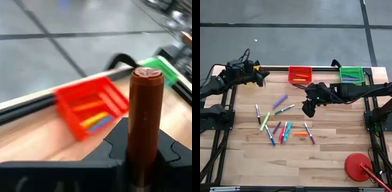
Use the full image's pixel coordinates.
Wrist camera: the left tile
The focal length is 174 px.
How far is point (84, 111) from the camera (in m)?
0.400
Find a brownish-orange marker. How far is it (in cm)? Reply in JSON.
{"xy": [146, 107], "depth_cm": 6.1}
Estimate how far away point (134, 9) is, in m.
4.405
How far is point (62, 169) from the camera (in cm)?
3.4
